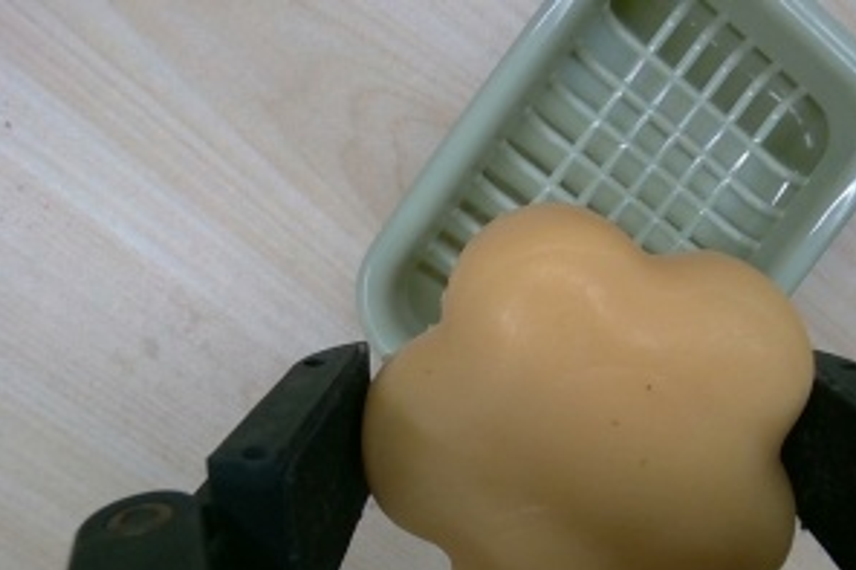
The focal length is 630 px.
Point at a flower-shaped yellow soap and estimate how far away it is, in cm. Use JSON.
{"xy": [582, 412], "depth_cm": 6.9}
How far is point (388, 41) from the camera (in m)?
0.165
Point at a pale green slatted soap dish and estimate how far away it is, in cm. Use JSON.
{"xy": [686, 114], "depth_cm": 16.1}
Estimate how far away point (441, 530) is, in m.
0.076
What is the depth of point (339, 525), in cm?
7.9
